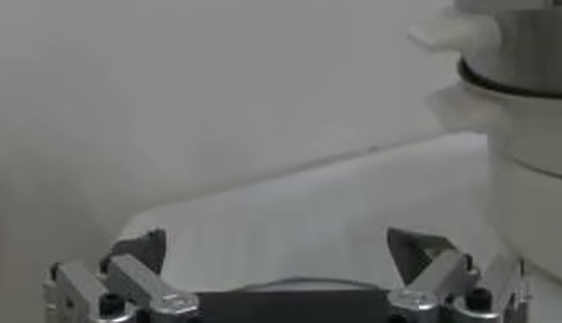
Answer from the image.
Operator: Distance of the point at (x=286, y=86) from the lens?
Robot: 71.6cm.
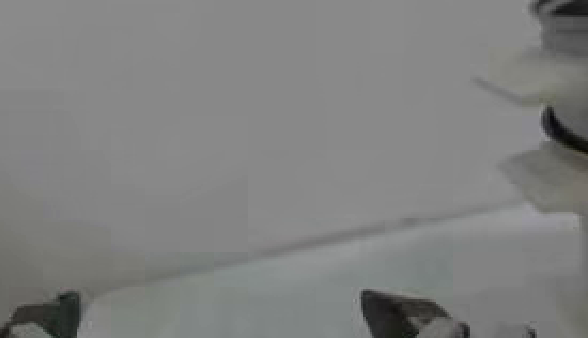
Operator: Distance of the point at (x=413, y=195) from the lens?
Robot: 73.7cm.
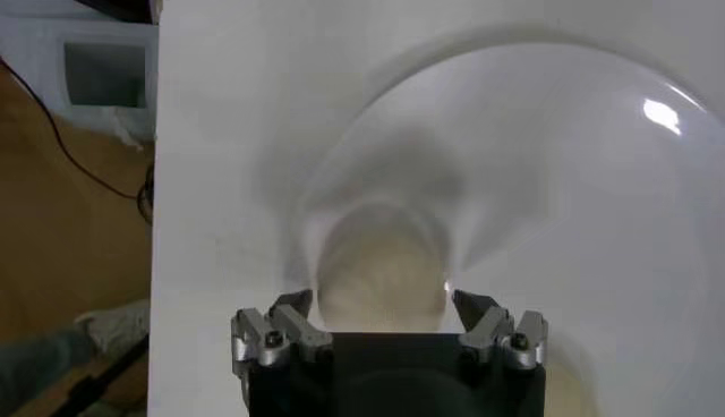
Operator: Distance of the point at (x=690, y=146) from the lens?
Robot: 23.6cm.
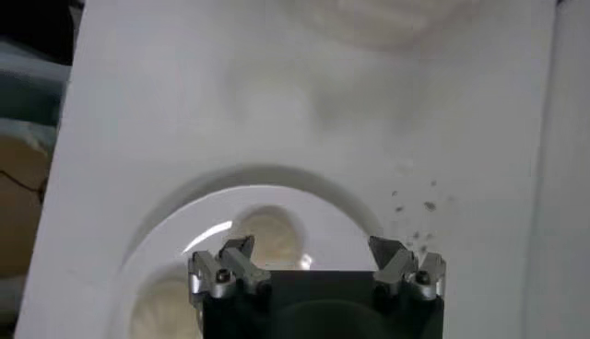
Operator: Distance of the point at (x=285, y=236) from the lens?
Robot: 35.4cm.
